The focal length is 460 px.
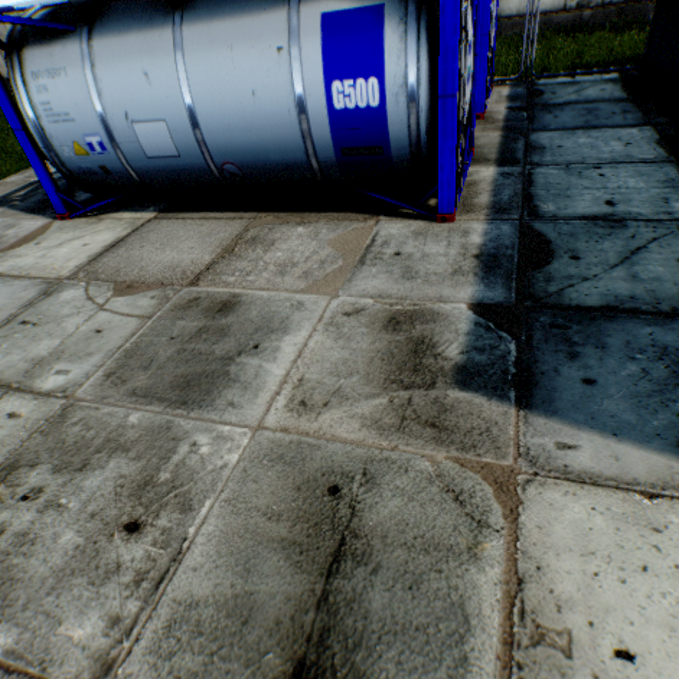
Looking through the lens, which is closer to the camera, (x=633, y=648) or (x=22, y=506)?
(x=633, y=648)

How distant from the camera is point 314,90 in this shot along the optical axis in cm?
576

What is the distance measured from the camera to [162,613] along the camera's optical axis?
2.60 m

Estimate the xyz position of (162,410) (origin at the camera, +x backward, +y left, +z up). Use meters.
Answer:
(-3.99, 1.54, -0.62)

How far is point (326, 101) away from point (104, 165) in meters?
3.97

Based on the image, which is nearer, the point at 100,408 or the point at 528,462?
the point at 528,462

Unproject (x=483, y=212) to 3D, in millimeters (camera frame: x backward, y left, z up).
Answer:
(-6326, -1956, 1704)

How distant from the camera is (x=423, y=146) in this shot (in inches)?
229

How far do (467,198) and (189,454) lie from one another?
5.32m

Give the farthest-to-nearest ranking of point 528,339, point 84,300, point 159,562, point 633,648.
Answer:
1. point 84,300
2. point 528,339
3. point 159,562
4. point 633,648

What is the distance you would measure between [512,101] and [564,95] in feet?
3.67

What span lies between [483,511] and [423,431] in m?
0.74

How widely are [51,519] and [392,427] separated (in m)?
2.54

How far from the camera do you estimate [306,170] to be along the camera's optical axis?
6.61 metres

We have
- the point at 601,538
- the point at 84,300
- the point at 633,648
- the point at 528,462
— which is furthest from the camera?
the point at 84,300

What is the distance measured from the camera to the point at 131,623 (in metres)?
2.58

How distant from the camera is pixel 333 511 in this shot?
2985 mm

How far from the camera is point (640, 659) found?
7.01 ft

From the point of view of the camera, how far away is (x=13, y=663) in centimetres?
248

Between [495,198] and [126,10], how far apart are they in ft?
18.4

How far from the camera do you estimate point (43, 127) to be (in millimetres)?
7306

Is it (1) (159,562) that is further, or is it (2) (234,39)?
(2) (234,39)

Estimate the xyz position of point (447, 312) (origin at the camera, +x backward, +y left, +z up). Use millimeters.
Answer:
(-4599, -1076, 262)
